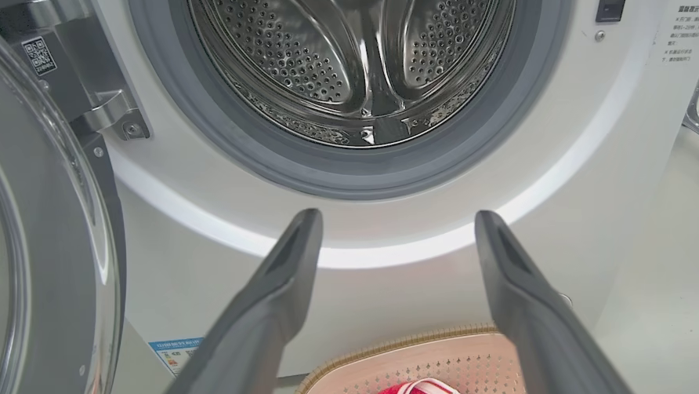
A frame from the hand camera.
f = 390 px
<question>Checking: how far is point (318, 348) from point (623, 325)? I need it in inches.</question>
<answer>17.3 inches</answer>
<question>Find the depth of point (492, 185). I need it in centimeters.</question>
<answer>35.8 centimeters</answer>
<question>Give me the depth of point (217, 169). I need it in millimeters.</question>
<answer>352 millimeters</answer>
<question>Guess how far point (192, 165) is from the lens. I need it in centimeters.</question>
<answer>34.9 centimeters</answer>
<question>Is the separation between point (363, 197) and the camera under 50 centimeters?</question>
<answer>Yes</answer>
